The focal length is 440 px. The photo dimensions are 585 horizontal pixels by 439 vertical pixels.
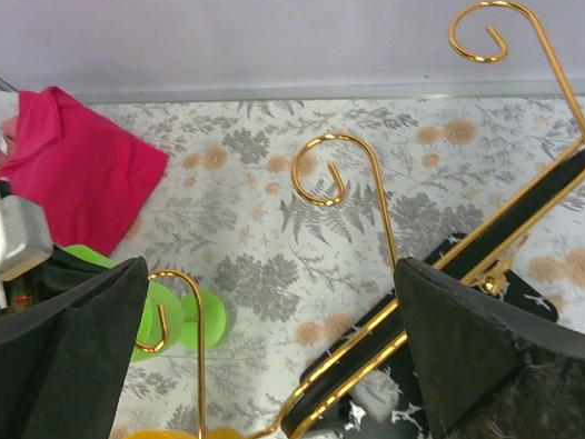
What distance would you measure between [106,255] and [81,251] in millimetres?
197

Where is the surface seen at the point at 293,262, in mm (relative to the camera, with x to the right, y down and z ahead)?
(0, 58, 582)

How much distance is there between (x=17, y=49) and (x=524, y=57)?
810 mm

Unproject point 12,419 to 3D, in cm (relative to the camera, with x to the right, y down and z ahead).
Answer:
(-4.8, 3.4, 7.2)

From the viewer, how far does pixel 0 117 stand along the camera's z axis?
75.3 cm

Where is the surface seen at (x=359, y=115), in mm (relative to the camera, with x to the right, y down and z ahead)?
(98, -153, 640)

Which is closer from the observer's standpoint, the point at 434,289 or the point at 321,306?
the point at 434,289

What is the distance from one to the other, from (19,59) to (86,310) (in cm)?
86.8

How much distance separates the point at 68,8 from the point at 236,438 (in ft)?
2.09

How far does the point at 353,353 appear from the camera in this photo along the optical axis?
25.4 centimetres

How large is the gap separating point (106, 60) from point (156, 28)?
154 mm

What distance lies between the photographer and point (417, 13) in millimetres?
527

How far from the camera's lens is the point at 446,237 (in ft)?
1.77

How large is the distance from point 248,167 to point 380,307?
28.6cm

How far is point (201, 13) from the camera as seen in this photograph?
1.918 ft

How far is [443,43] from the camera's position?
566 mm

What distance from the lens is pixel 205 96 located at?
0.74m

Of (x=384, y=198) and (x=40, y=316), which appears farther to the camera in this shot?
(x=384, y=198)

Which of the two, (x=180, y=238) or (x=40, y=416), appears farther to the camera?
(x=180, y=238)

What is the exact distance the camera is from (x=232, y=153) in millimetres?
677

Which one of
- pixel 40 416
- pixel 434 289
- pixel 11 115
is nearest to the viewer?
pixel 40 416

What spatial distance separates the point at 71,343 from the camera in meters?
0.09

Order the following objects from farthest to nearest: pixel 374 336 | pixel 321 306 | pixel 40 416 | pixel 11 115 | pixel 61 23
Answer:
pixel 11 115 > pixel 61 23 > pixel 321 306 > pixel 374 336 > pixel 40 416
